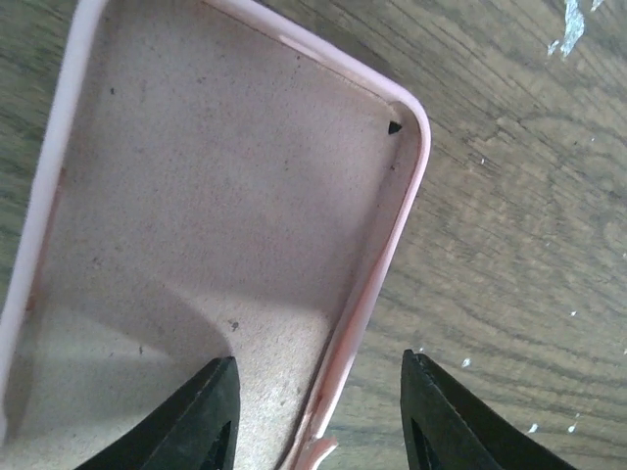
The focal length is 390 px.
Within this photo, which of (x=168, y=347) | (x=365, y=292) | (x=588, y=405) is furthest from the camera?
(x=588, y=405)

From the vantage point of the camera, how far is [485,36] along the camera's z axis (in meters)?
0.106

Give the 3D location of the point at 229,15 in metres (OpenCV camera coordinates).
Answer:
(-0.018, -0.046, 0.078)

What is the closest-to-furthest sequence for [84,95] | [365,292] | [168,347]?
[84,95], [168,347], [365,292]

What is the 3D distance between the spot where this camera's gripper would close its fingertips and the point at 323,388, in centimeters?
2.3

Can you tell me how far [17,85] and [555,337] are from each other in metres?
0.193

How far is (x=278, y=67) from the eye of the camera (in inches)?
3.35

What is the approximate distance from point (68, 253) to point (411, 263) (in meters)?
0.089

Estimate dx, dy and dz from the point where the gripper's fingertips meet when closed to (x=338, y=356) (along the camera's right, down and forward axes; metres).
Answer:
(0.006, 0.001, 0.019)

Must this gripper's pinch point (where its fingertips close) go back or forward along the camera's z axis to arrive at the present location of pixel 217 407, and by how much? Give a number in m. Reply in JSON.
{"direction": "back", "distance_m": 0.017}

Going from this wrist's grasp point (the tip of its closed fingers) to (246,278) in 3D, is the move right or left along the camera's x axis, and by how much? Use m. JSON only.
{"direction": "left", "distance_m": 0.018}

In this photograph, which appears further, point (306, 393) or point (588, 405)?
point (588, 405)

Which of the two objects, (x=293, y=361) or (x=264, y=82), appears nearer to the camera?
(x=264, y=82)

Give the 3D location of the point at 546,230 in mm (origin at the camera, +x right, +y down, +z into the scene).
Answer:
(84, -3, 139)

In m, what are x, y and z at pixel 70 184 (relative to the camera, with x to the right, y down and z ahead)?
(-0.049, -0.011, 0.075)

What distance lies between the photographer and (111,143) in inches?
2.98

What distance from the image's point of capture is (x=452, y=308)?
0.129 m

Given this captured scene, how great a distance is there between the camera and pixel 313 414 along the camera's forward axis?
0.117m

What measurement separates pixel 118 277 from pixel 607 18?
16.4cm

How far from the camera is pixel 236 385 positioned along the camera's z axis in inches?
3.81

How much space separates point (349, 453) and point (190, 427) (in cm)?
8.2

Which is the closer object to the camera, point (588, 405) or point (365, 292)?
point (365, 292)

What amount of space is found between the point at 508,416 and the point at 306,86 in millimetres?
158

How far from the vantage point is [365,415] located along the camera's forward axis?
0.413ft

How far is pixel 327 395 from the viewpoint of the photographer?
117 mm

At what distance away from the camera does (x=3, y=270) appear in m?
0.074

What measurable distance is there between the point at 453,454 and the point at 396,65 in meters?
0.087
